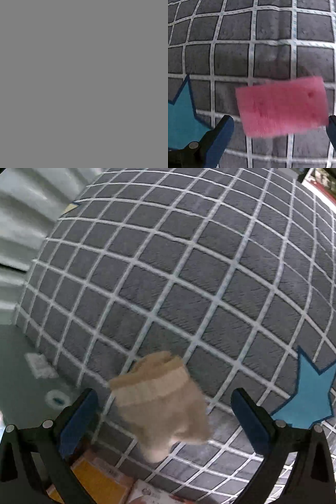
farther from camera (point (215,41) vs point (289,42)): point (215,41)
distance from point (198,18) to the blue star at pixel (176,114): 10.3cm
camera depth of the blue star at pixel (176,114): 13.2cm
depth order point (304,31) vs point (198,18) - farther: point (198,18)
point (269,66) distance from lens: 10.1cm
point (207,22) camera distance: 12.2cm
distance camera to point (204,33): 12.3cm
